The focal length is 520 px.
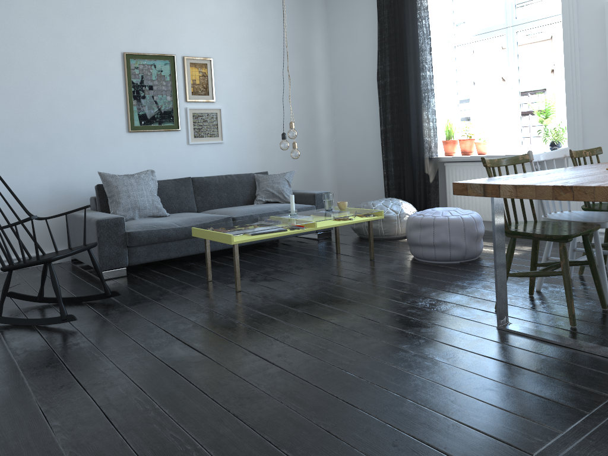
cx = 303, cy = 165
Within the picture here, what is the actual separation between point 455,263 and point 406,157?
2.02 metres

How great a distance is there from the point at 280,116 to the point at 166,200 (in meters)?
1.97

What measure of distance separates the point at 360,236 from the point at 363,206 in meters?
0.32

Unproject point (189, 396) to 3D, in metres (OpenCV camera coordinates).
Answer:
(-0.44, 0.88, 2.00)

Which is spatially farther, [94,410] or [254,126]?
[254,126]

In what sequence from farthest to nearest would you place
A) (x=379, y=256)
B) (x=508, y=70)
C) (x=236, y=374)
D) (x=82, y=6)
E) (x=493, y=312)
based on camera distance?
(x=508, y=70)
(x=82, y=6)
(x=379, y=256)
(x=493, y=312)
(x=236, y=374)

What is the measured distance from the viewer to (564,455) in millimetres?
1487

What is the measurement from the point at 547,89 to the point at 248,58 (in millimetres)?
3281

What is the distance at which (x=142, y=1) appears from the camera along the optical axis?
5454 mm

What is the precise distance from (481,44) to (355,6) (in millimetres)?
1679

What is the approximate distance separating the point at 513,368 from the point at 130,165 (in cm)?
426

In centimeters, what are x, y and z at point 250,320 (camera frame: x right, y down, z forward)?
(-30, 85, 288)

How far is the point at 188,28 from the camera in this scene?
18.9ft

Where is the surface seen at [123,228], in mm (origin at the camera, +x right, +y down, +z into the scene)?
(-1433, 498, 4158)

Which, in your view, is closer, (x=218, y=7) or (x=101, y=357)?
(x=101, y=357)

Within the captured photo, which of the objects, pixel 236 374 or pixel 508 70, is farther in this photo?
pixel 508 70

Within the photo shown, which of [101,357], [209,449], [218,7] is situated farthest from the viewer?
[218,7]

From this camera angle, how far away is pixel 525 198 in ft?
7.45

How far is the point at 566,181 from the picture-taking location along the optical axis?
229cm

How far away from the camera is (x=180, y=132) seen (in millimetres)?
5686

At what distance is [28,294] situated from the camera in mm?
3783

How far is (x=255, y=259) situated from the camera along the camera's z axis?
454 cm

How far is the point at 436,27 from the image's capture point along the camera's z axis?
5.90 metres
